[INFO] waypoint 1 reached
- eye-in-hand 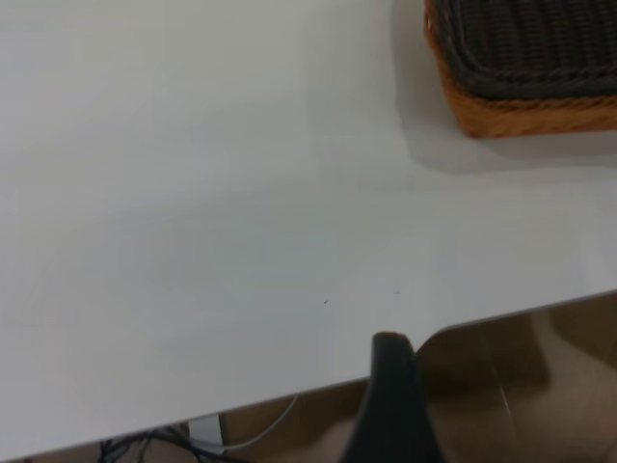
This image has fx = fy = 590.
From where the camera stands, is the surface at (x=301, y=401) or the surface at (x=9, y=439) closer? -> The surface at (x=9, y=439) is closest.
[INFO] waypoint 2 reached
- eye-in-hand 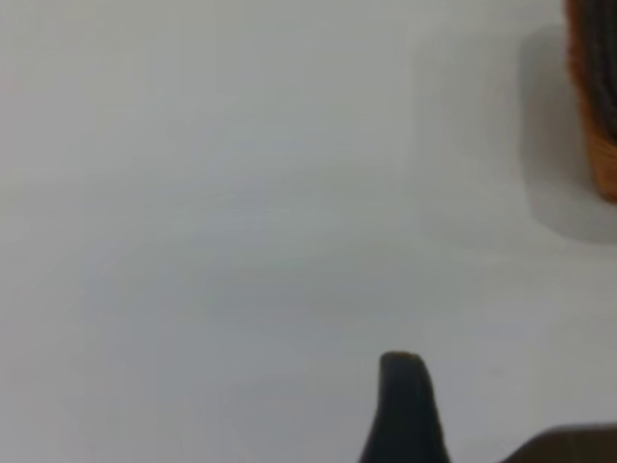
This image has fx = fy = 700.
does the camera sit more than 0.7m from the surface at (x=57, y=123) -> No
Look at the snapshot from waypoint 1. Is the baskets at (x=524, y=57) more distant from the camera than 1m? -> No
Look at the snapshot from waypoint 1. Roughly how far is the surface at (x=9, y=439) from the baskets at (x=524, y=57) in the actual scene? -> About 0.523m apart.
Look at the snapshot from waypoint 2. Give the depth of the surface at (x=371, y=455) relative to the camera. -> Maybe 0.092m.
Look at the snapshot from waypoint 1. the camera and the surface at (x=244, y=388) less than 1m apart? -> Yes
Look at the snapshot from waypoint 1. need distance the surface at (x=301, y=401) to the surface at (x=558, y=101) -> The distance is about 0.916m.
